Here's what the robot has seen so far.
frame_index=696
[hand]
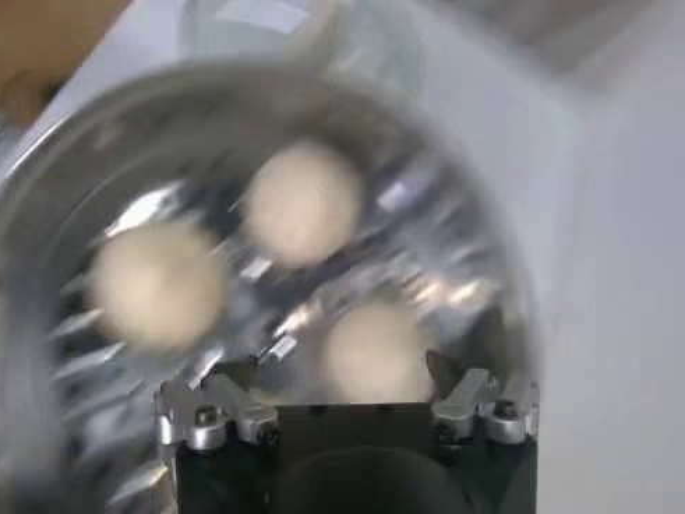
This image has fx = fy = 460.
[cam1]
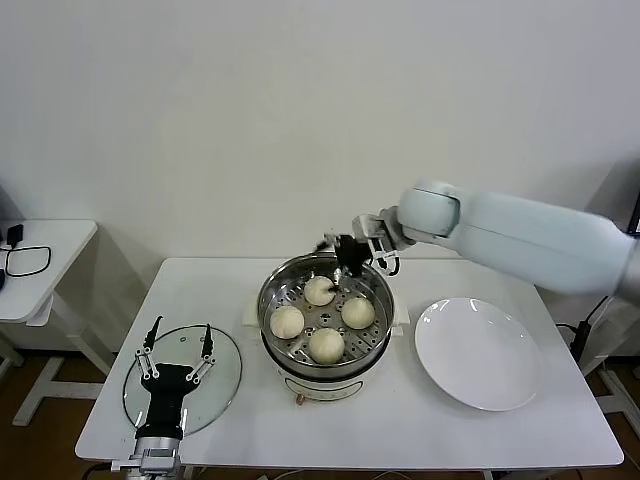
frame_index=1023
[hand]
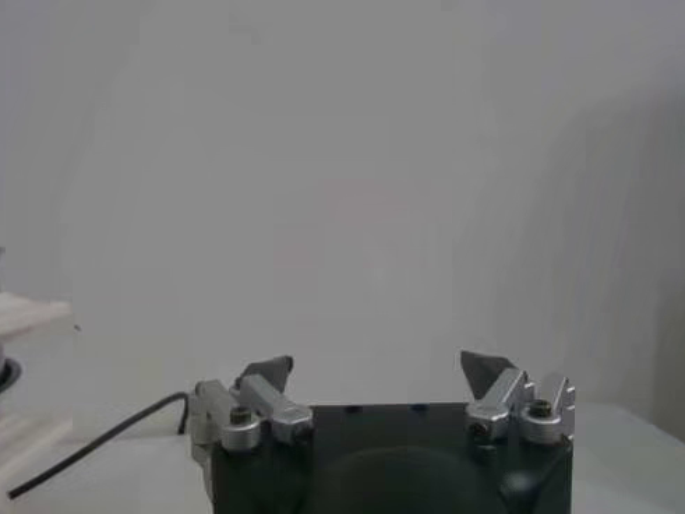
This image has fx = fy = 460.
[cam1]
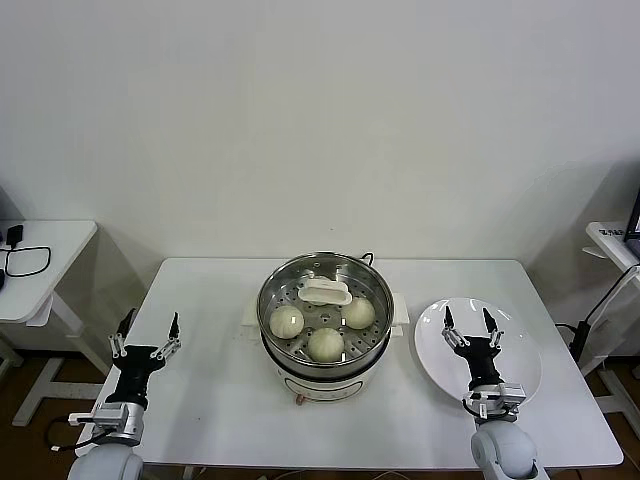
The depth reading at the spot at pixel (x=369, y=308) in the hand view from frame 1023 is 53.0 cm.
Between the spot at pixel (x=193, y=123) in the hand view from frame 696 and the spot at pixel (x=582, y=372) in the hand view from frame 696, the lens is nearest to the spot at pixel (x=193, y=123) in the hand view from frame 696.
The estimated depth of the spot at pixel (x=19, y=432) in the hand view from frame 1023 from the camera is 22.9 cm.
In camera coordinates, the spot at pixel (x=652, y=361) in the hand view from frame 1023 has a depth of 52.9 cm.
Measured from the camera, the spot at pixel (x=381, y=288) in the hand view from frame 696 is 32.3 cm away.
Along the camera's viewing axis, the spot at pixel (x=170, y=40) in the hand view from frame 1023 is 52.7 cm out.
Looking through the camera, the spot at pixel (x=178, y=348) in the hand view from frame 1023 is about 53.6 cm away.
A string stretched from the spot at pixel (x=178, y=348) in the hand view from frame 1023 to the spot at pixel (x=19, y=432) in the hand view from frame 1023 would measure 31.0 cm.
